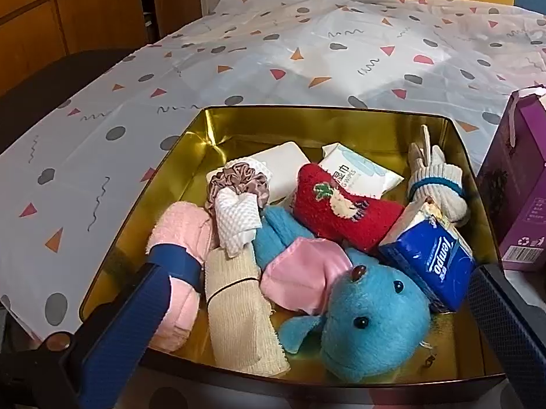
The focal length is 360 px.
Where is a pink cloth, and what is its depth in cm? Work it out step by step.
Pixel: (304, 271)
Edge pixels: (281, 307), (328, 240)
Apparent span = √((328 − 281)² + (307 − 240)²) = 82 px
Physical span ≈ 5.6 cm
Depth = focal length × physical span / apparent span = 360 × 5.6 / 82 = 24.6 cm
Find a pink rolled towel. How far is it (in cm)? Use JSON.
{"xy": [179, 236], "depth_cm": 25.7}
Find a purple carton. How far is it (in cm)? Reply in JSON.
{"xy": [538, 178], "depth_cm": 21.3}
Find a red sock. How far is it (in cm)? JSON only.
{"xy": [350, 208], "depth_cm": 25.0}
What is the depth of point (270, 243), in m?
0.258
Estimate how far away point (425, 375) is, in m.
0.206
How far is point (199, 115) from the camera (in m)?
0.377
